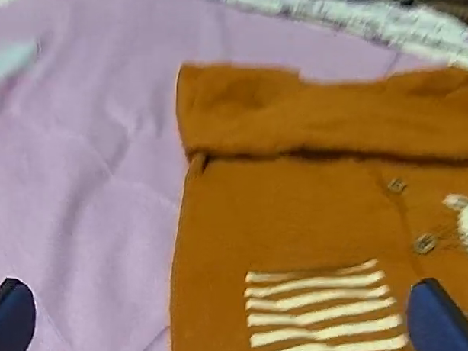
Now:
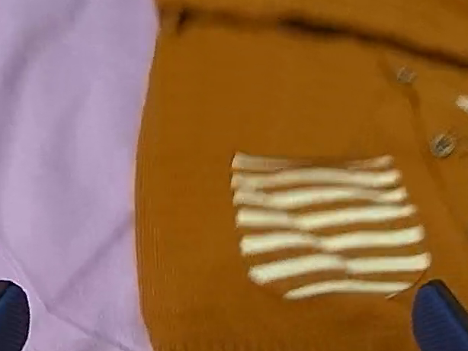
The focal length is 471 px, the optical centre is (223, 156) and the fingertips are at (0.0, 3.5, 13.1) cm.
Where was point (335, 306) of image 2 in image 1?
out of view
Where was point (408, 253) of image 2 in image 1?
[388, 336]
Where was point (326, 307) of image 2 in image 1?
out of view
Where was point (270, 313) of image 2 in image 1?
out of view
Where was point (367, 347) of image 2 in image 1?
out of view
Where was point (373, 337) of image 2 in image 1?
out of view
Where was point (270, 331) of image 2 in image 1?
out of view
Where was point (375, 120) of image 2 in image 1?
[366, 229]
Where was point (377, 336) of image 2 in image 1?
out of view
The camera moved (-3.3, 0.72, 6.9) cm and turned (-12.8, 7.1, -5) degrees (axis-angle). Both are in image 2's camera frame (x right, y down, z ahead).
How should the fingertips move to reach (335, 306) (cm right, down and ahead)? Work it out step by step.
In image 1: out of view, so can't triangulate
Estimated depth: about 19.4 cm
Right of the camera: about 4.9 cm
Down from the camera: about 6.6 cm
Offset = (right, down, depth) - fingertips = (4.9, 6.6, 19.4) - (0.0, 3.5, 13.1) = (4.9, 3.1, 6.3) cm
Would the fingertips close on that exact spot? no
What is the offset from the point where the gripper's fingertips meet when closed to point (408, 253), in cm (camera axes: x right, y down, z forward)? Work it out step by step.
In image 1: (388, 336)
Lens distortion: significant, but it mostly cancels in the depth
With the camera's turn undone = (388, 336) rotated by (12.8, -7.1, 5) degrees = (307, 229)
Shift in x = 307 - 408 = -101 px
Pixels from centre = 307 - 223 = 84 px
Depth = (focal length * move right - pixels from centre * move ahead) / shift = (471 * (-3.3) - 84 * 6.9) / (-101) = (-1554.3 - 579.6) / (-101) = -2133.9 / (-101) = 21.1 cm
Right of the camera: about 8.9 cm
Down from the camera: about 4.7 cm
Offset = (right, down, depth) - fingertips = (8.9, 4.7, 21.1) - (0.0, 3.5, 13.1) = (8.9, 1.2, 8.0) cm
Would the fingertips close on that exact spot? no
